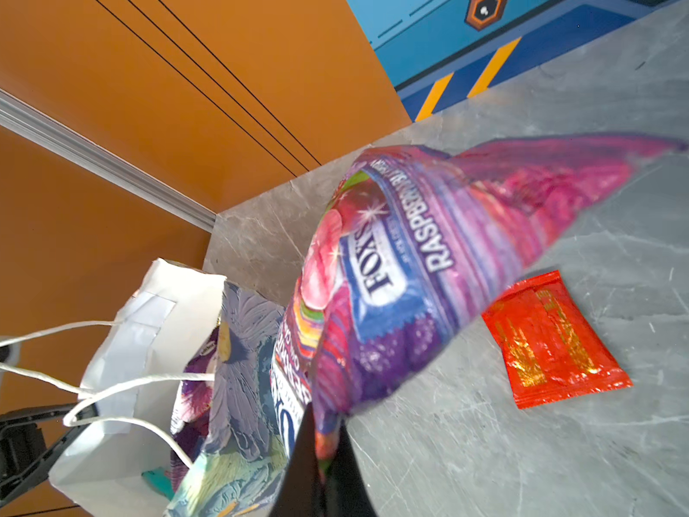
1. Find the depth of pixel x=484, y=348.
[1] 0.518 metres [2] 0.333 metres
[2] 0.333 metres
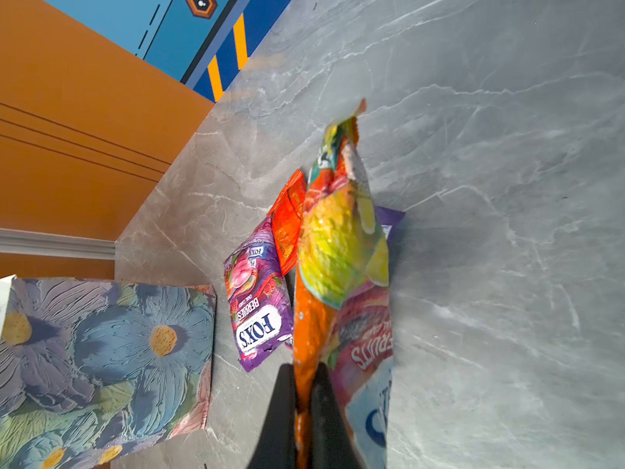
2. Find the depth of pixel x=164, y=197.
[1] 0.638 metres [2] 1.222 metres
[1] 0.638 metres
